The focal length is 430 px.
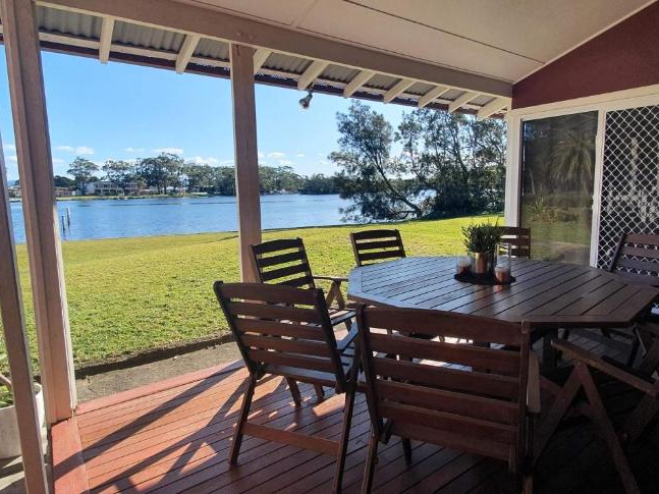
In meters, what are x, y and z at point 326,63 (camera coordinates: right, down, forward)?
(-0.03, -1.54, 3.59)

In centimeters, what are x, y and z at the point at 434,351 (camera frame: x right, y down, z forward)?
(32, 32, 129)

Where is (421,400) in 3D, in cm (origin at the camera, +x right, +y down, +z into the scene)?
(31, 52, 143)

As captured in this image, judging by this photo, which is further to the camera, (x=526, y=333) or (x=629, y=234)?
(x=629, y=234)

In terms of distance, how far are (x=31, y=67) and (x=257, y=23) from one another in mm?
1447

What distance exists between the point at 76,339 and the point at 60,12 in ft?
9.81

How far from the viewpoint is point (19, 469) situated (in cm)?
238

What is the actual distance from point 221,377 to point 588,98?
14.8ft

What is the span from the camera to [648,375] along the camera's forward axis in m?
1.67

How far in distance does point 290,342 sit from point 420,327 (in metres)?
0.71

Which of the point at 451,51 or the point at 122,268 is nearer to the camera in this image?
the point at 451,51

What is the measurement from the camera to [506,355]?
3.99ft

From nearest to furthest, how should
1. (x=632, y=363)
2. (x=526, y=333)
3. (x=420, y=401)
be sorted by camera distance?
(x=526, y=333) < (x=420, y=401) < (x=632, y=363)

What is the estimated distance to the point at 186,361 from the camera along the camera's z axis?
3576 mm

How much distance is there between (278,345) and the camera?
1.83m

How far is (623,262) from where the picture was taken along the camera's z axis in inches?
132

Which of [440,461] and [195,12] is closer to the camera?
[440,461]

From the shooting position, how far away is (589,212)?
4717mm

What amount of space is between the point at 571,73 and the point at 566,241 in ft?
6.07

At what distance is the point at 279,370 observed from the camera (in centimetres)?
199

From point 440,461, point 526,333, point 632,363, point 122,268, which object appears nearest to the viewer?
point 526,333

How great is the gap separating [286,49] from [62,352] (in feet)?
8.32

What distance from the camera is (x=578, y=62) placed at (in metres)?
4.55
